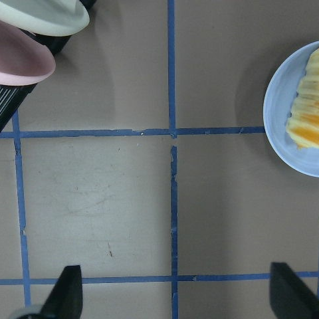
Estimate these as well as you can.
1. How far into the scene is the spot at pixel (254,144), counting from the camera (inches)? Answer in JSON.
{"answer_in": 19.1}
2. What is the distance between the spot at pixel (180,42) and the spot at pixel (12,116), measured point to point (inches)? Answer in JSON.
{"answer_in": 10.9}
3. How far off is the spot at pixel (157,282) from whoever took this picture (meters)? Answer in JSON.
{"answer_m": 0.505}
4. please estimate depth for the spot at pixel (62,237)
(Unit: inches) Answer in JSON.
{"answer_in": 19.3}
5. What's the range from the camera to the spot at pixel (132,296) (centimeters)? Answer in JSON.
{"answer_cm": 50.6}
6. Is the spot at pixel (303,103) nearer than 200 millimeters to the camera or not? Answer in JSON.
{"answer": false}
